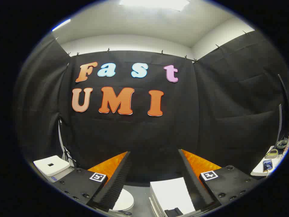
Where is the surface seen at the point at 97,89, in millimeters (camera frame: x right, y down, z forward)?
(-580, -269, 1093)

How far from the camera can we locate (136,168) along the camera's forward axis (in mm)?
1022

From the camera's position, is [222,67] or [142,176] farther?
[142,176]

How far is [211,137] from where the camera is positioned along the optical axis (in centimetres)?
90.4

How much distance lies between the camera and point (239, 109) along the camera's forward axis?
629 millimetres

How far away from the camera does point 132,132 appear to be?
1070 mm

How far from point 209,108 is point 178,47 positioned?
151.9 cm

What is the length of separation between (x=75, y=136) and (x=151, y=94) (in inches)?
47.90

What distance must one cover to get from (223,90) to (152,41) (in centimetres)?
155.9

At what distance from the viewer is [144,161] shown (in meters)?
1.03

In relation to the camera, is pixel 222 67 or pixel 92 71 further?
pixel 92 71

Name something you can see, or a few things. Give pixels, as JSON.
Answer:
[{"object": "white shelf", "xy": [258, 172]}, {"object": "white rectangular block", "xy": [171, 195]}]

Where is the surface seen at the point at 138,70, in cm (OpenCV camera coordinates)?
(-8.4, -55.0, 115.1)

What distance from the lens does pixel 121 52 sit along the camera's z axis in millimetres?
1171

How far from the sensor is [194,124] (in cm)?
111.1

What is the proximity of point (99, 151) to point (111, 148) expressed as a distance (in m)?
0.19

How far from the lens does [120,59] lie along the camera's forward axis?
1155 mm
